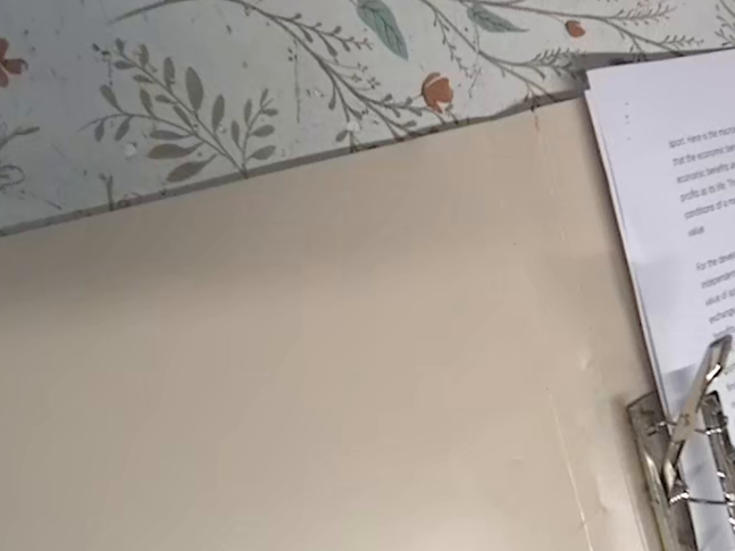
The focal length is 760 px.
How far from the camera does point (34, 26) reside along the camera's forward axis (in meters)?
0.228

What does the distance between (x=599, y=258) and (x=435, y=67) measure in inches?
3.37

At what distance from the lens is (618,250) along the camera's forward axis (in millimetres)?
274

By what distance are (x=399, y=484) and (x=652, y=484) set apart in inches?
3.78

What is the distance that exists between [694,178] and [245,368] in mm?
182

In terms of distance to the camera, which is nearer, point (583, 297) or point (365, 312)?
point (365, 312)

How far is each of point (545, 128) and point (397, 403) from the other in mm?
105

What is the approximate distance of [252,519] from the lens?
229mm

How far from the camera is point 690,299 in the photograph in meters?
0.280

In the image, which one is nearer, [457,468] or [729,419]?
[457,468]

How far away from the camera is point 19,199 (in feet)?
0.728

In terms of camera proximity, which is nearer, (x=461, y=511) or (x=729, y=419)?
(x=461, y=511)

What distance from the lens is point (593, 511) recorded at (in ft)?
0.855

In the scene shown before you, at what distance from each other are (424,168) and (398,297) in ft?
0.134

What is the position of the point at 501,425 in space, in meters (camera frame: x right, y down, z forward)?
(0.047, 0.048, 0.254)

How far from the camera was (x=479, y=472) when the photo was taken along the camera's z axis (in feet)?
0.820

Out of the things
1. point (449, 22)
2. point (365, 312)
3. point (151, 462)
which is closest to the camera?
point (151, 462)

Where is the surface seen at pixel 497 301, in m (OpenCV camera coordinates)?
(0.046, 0.009, 0.257)

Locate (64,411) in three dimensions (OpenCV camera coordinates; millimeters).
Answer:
(-81, 36, 218)

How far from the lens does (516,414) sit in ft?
0.839

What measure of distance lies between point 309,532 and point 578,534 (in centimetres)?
9.6

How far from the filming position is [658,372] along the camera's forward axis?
27.2 cm

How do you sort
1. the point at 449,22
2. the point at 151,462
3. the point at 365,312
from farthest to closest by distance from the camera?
the point at 449,22 > the point at 365,312 > the point at 151,462
